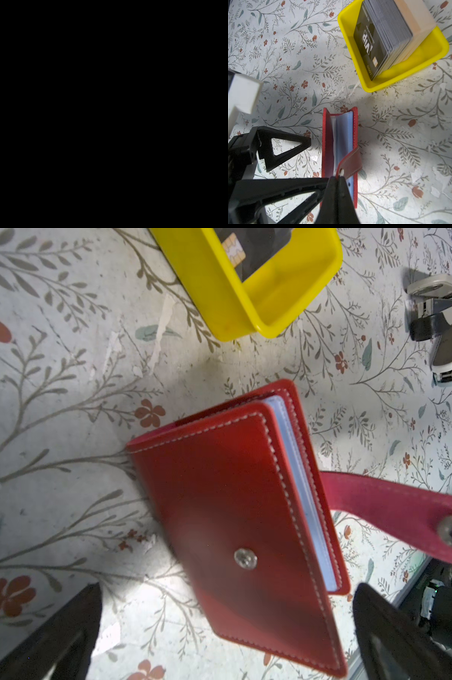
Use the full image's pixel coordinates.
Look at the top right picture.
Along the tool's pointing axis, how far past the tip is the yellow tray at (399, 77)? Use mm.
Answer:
85 millimetres in the pointing direction.
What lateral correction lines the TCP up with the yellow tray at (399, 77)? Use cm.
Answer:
Roughly 6.8 centimetres to the right.
